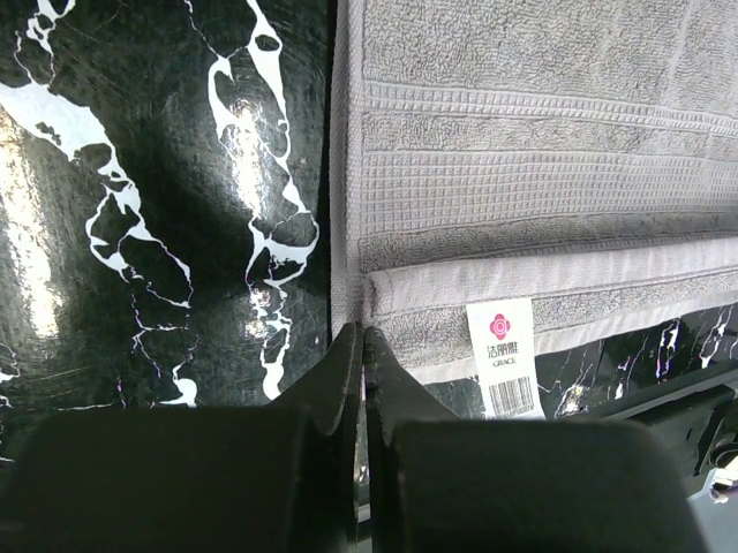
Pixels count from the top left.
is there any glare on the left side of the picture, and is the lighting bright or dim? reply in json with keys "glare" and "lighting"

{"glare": true, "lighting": "bright"}

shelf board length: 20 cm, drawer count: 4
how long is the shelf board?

20 cm

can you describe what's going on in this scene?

a folded grey towel with a white tag lies on a shiny black surface with white marble-like veins. the dark tips of a gripper reach in from the bottom, right by the towel's corner.

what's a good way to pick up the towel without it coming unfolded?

grip all the folded layers together and lift slowly

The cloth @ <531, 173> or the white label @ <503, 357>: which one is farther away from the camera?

The cloth is the more distant one.

